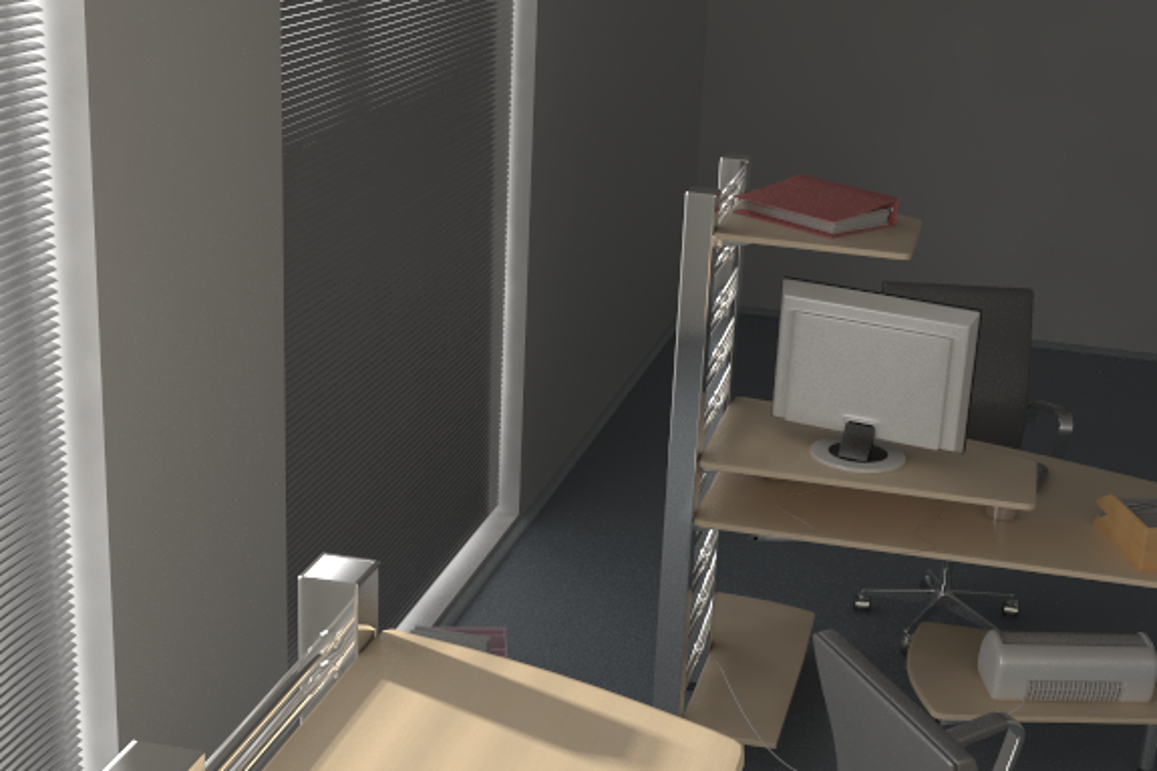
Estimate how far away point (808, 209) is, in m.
4.43
